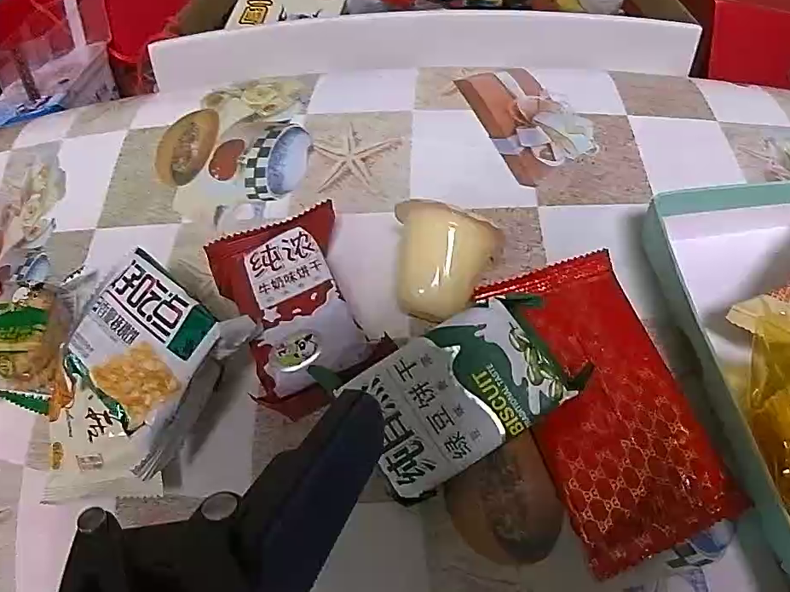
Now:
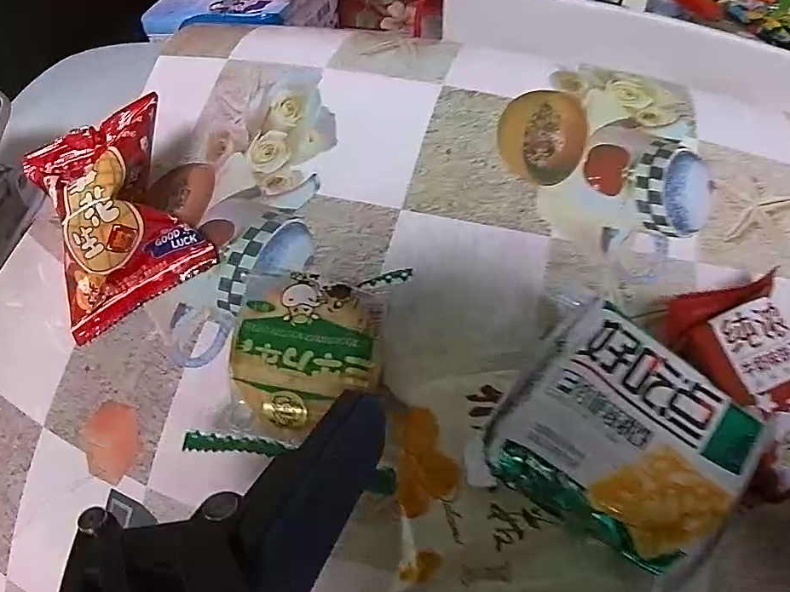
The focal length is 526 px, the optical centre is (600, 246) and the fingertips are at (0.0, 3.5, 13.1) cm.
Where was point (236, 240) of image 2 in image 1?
[11, 276]
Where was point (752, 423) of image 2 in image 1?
[209, 321]
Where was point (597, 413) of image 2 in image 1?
[108, 322]
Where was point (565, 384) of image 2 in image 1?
[95, 305]
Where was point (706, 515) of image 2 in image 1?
[155, 391]
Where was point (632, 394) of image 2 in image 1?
[132, 308]
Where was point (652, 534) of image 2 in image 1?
[129, 407]
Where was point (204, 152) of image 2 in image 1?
out of view
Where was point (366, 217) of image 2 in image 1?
[77, 240]
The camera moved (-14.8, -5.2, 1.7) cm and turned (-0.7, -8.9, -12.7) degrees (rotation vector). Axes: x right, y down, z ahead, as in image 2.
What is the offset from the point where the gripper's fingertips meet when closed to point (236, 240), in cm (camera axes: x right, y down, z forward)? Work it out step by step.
Match in image 1: (11, 276)
Lens distortion: too large to triangulate
Depth ≈ 17.5 cm
Right of the camera ≈ -14.7 cm
Down from the camera ≈ -0.2 cm
Offset = (right, down, depth) - fingertips = (-14.7, -0.2, 17.5) - (0.0, 3.5, 13.1) = (-14.7, -3.7, 4.4) cm
Between the fingers? no
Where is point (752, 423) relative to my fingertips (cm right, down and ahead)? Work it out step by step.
Match in image 1: (209, 321)
Lens distortion: too large to triangulate
Depth ≈ 13.4 cm
Right of the camera ≈ 4.1 cm
Down from the camera ≈ 4.9 cm
Offset = (right, down, depth) - fingertips = (4.1, 4.9, 13.4) - (0.0, 3.5, 13.1) = (4.1, 1.4, 0.3) cm
Between the fingers? maybe
